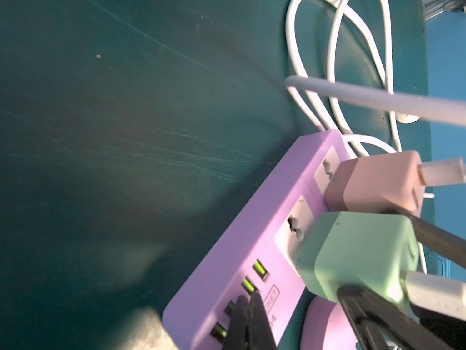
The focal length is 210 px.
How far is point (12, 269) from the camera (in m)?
0.072
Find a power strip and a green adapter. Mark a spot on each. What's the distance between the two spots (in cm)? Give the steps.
Power strip: pixel (247, 263), depth ≈ 10.0 cm
Green adapter: pixel (357, 249), depth ≈ 10.3 cm
Gap across the image ≈ 5.4 cm
Depth gap = 10.3 − 10.0 = 0.3 cm
Straight-line distance = √(gap across the image² + depth gap²) = √(5.4² + 0.3²) = 5.4 cm
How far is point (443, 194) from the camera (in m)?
0.468
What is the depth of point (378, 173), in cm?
13.0
